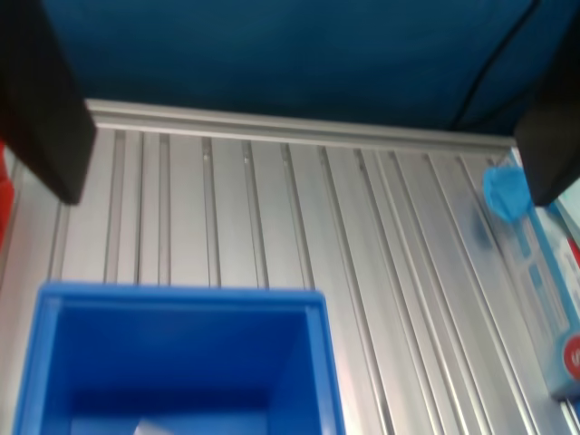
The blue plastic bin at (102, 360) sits thirty-three centimetres from the camera.
